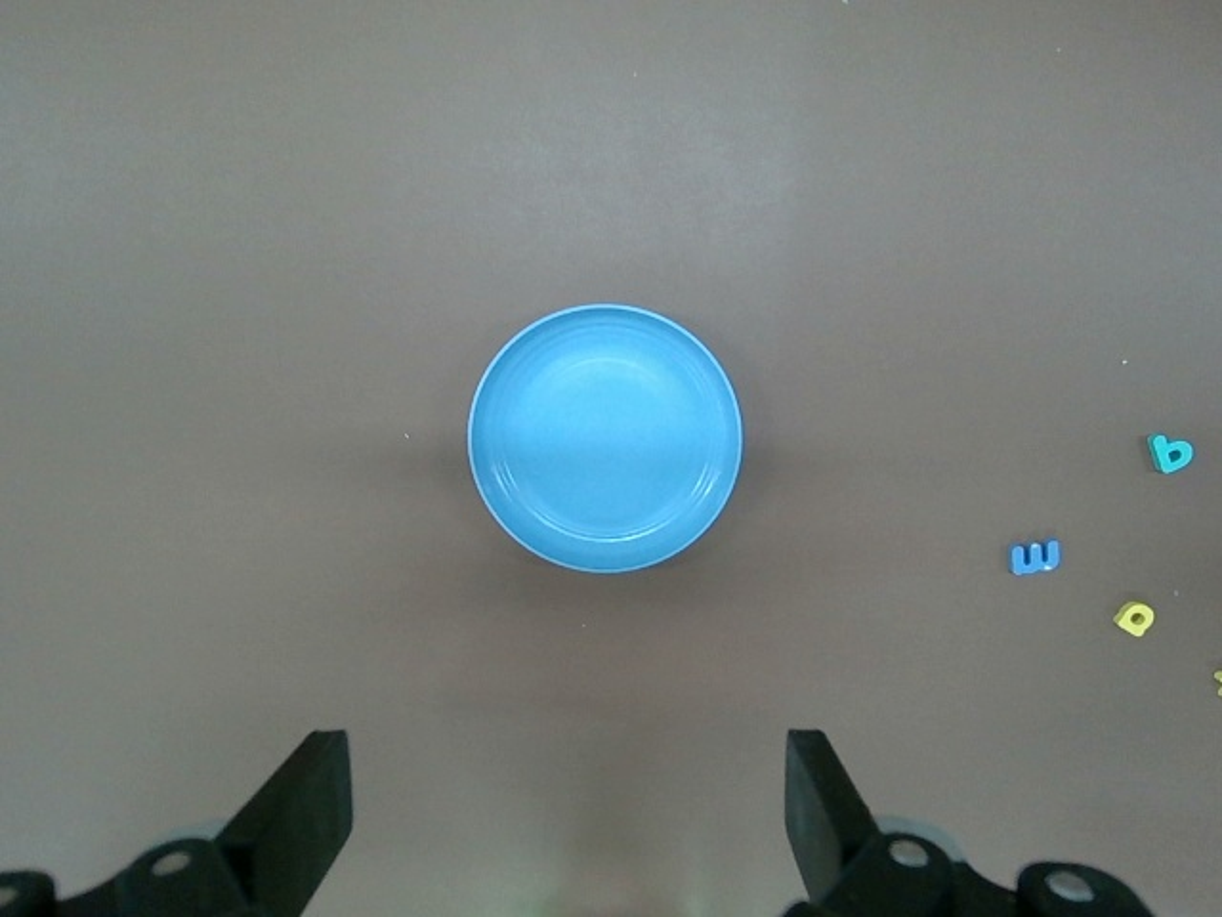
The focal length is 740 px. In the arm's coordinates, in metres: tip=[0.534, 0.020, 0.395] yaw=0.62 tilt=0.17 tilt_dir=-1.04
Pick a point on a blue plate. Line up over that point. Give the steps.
Blue plate: at (604, 430)
Spot straight below the gripper: (611, 414)
Error right in the image: about -0.006 m
Error up in the image: about -0.012 m
Image right, in the arm's axes = (cos(yaw), sin(yaw)) = (cos(0.62), sin(0.62)) = (0.814, 0.581)
Image up, in the arm's axes = (-sin(yaw), cos(yaw)) = (-0.581, 0.814)
Move = error right * image right + error up * image up = -0.006 * (0.814, 0.581) + (-0.012) * (-0.581, 0.814) = (0.002, -0.013) m
Target = tip + move = (0.534, 0.020) + (0.002, -0.013) = (0.536, 0.007) m
Distance to move = sqrt(0.002^2 + (-0.013)^2) = 0.013 m
Lined up before the move (within 0.02 m)? 0.013 < 0.02, so yes
